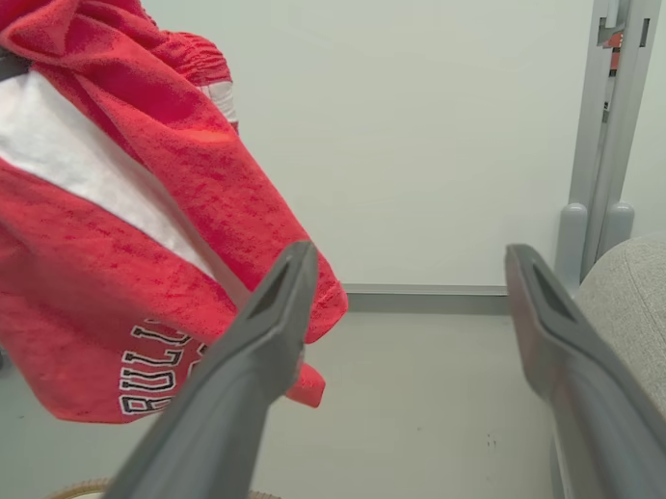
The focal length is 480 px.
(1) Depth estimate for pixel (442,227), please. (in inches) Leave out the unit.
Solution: 28.3
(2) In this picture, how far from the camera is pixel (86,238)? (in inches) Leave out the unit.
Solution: 6.8
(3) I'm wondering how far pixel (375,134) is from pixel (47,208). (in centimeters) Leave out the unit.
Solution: 53.9
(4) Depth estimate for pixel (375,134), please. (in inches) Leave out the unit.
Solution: 26.1
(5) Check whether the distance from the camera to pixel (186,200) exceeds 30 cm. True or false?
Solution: False.
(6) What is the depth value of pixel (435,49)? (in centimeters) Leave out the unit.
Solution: 58.5
